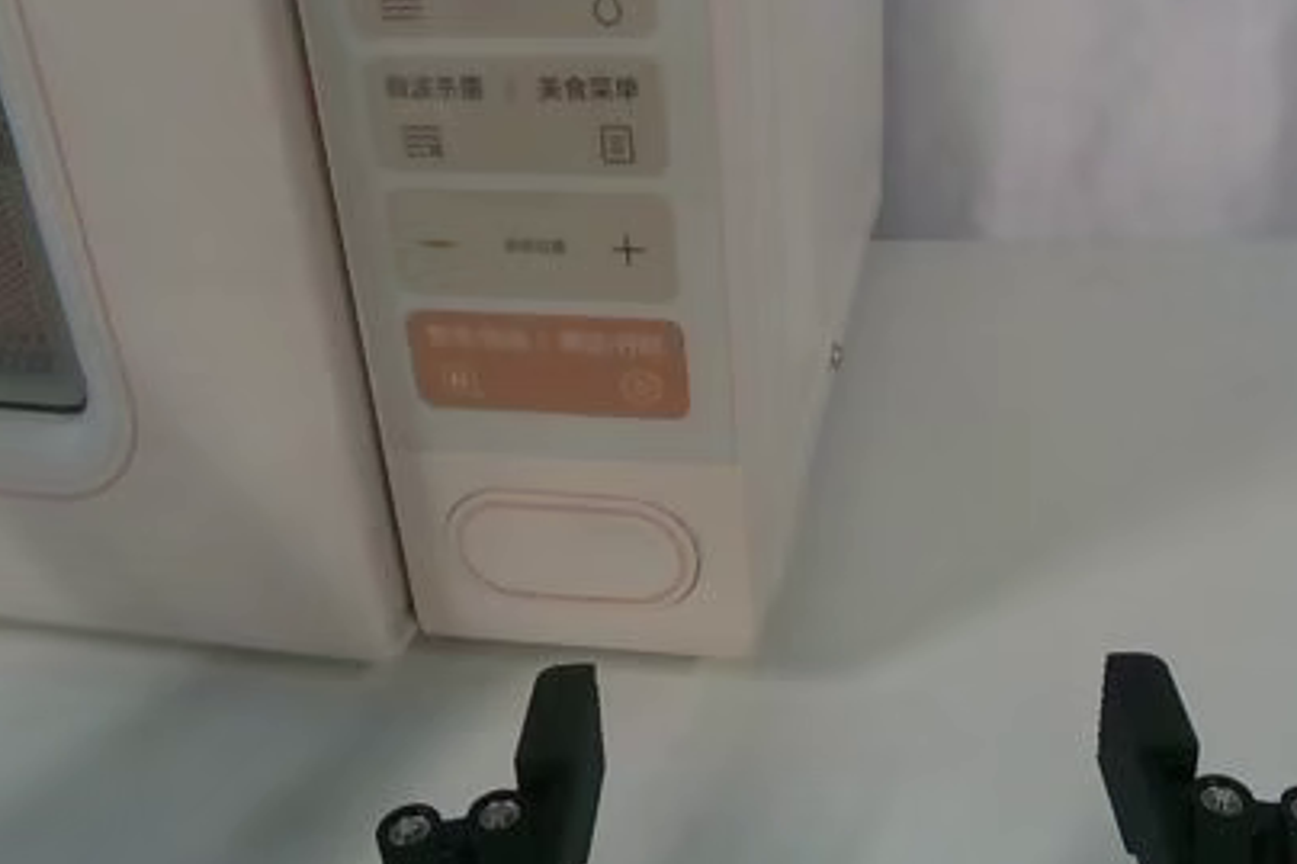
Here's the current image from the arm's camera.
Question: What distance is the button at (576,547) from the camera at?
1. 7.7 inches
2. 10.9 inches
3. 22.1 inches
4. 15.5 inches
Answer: 2

